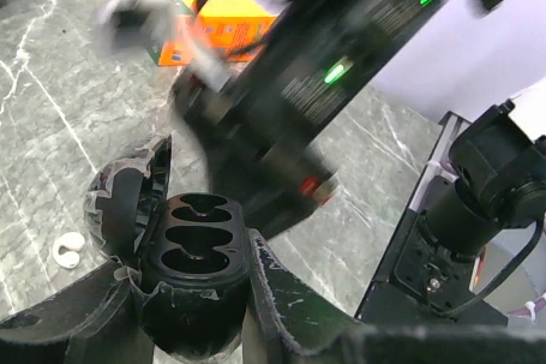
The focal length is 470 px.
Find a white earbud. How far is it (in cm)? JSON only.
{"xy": [72, 240], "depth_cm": 35.5}
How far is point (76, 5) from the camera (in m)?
0.616
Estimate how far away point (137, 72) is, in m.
0.550
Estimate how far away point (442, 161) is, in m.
0.600
